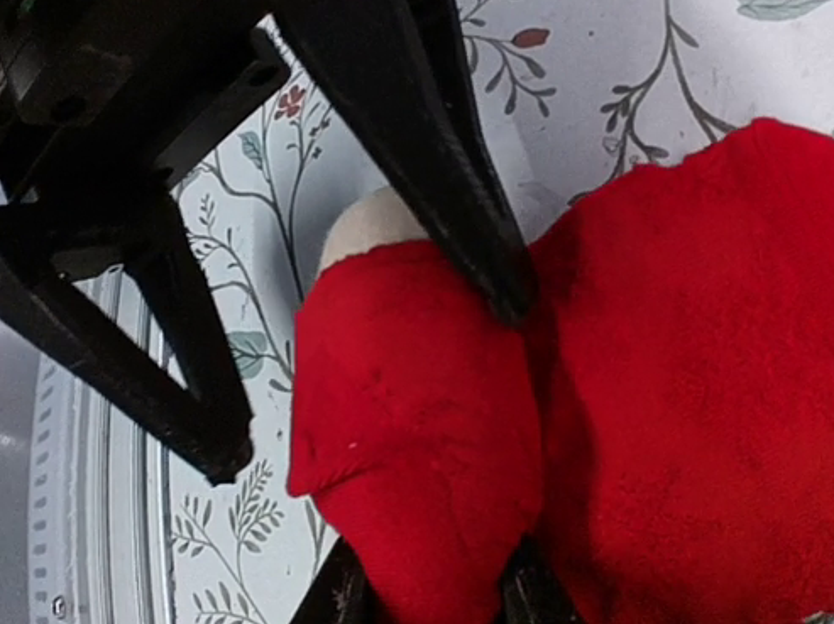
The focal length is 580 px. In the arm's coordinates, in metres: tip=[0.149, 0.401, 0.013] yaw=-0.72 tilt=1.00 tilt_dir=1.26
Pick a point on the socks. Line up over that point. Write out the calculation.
Socks: at (427, 437)
Going straight down, the gripper lands at: (436, 556)
Gap right in the picture ≈ 0.011 m
Gap up in the picture ≈ 0.019 m
Picture right, in the arm's axes = (cos(yaw), sin(yaw)) = (cos(-0.72), sin(-0.72)) = (0.752, -0.659)
Picture up, in the arm's axes = (-sin(yaw), cos(yaw)) = (0.659, 0.752)
Move = gap right * picture right + gap up * picture up = 0.011 * (0.752, -0.659) + 0.019 * (0.659, 0.752) = (0.021, 0.007) m
Target = tip + move = (0.149, 0.401) + (0.021, 0.007) = (0.170, 0.408) m
Length of the move = sqrt(0.021^2 + 0.007^2) = 0.022 m
Lined up already (within 0.02 m)? 0.022 >= 0.02, so no
